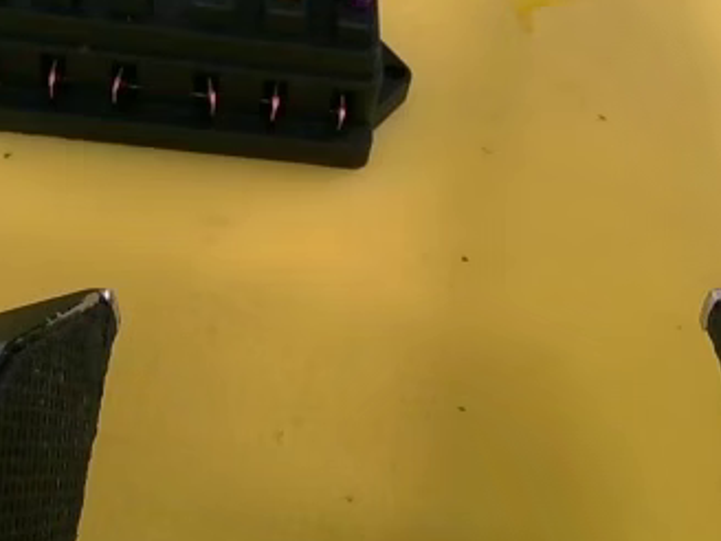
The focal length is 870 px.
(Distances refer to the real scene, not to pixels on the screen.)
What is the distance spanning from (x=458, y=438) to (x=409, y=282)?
0.038 m

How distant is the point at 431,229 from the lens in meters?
0.197

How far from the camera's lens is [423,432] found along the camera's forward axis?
166 mm

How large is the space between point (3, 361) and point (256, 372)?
9.7 centimetres

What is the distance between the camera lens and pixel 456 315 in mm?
185

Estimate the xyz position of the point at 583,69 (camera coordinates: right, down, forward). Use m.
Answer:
(0.060, -0.055, 0.238)

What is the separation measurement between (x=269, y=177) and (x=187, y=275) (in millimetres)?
32

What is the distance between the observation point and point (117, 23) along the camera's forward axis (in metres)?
0.171

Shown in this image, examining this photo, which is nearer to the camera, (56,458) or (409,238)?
(56,458)

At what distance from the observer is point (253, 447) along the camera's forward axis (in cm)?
15.8

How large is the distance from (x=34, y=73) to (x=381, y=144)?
0.260 feet

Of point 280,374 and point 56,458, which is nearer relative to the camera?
point 56,458

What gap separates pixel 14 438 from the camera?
0.237 ft

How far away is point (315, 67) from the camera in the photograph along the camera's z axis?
0.591 feet

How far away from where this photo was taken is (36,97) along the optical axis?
0.588ft

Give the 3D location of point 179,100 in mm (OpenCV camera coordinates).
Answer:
(-39, -36, 184)

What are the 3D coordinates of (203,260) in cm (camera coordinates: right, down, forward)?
(-3.3, -0.2, 18.0)

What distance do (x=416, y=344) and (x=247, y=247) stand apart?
0.041 m

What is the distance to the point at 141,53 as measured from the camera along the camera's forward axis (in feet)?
0.578

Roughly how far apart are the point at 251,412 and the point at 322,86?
0.227 ft
